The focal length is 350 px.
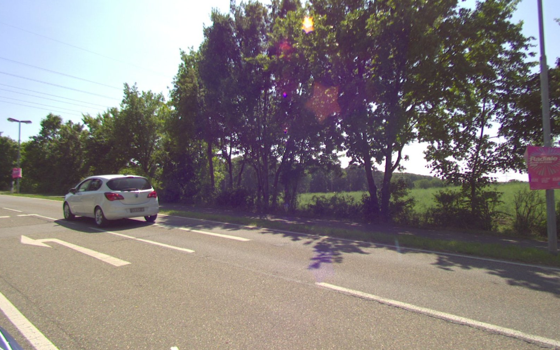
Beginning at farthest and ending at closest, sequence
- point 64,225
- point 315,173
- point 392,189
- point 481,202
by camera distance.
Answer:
point 315,173 → point 392,189 → point 481,202 → point 64,225

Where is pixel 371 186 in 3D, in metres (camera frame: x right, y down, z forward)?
(3.88, 0.44, 14.73)

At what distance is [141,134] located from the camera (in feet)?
96.4

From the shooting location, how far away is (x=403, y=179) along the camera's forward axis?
1374cm

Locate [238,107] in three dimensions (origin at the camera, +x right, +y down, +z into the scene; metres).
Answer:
(-1.91, -3.02, 16.00)

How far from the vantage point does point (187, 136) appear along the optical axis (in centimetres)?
2104

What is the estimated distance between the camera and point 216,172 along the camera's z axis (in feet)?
75.0

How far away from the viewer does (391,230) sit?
11621mm

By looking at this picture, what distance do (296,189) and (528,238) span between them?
11.3m

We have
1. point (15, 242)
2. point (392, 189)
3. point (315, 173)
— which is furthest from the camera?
point (315, 173)

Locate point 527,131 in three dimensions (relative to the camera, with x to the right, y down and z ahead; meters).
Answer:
(8.61, -1.47, 12.07)

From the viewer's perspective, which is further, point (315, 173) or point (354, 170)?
point (315, 173)

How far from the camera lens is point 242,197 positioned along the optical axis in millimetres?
18920

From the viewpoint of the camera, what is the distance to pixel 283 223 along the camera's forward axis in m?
12.9

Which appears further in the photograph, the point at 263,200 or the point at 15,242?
the point at 263,200

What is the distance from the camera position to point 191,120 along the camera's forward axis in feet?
61.5

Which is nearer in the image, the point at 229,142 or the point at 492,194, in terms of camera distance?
the point at 492,194

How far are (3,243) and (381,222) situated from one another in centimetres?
1175

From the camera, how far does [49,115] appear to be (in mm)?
43708

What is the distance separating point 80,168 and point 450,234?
1476 inches

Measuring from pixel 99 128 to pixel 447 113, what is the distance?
2614cm

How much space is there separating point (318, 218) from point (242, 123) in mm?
5829

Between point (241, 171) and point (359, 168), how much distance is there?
875 cm
